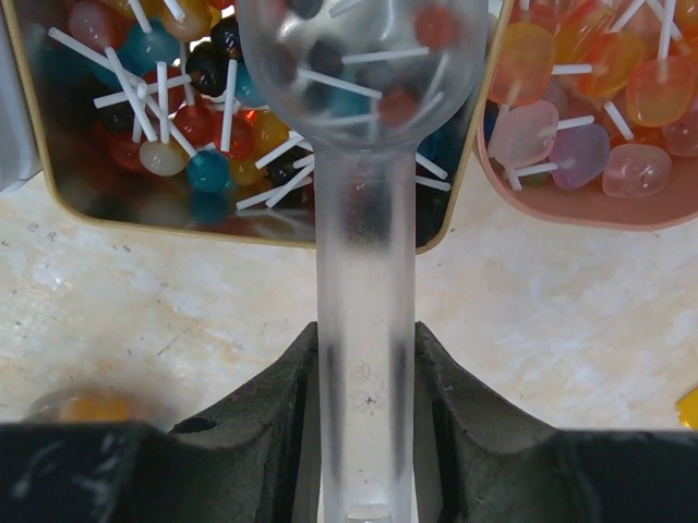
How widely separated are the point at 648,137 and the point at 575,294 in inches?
3.54

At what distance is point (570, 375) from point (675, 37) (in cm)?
17.8

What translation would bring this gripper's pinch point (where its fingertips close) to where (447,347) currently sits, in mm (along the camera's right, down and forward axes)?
(44, 23, 93)

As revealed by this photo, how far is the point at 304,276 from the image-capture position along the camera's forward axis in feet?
0.701

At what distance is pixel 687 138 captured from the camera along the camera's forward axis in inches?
6.10

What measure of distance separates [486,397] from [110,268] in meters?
0.178

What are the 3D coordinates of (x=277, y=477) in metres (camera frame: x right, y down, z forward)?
(-0.010, 0.029, 0.064)

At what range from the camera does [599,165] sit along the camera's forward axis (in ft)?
0.520

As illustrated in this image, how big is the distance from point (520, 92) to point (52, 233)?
0.609ft

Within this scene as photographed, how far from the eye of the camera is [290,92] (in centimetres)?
11.1

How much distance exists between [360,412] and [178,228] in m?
0.075

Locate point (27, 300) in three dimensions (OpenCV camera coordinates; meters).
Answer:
(-0.141, 0.017, 0.216)

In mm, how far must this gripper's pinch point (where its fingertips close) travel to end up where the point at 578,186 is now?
91

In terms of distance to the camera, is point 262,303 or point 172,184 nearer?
point 172,184

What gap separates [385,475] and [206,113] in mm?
124

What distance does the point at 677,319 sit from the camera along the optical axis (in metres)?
0.237

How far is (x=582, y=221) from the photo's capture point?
0.497ft

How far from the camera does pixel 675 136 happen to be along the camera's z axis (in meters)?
0.156

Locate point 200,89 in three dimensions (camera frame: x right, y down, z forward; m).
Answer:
(-0.048, -0.055, 0.156)

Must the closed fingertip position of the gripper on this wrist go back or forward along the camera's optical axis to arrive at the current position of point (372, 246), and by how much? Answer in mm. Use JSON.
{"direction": "back", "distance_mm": 28}

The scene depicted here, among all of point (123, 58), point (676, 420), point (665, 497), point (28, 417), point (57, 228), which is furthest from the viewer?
point (676, 420)

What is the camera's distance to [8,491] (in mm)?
32

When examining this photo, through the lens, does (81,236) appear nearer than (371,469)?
No

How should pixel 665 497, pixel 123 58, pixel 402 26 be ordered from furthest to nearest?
pixel 123 58 → pixel 402 26 → pixel 665 497

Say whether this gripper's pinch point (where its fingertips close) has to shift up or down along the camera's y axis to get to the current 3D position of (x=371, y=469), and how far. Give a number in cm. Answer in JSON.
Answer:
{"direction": "down", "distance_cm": 3.1}

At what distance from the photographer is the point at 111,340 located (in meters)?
0.231

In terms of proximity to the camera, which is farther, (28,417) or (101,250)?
(28,417)
